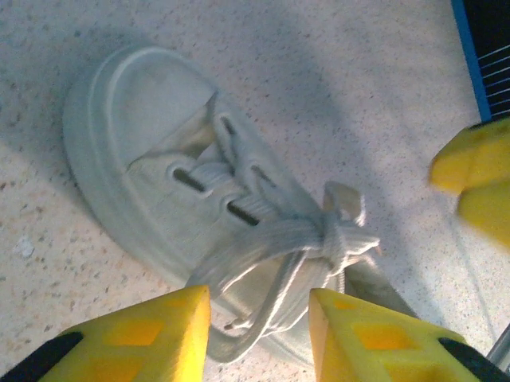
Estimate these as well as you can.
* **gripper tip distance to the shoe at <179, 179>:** 81 mm
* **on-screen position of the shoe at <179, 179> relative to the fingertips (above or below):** above
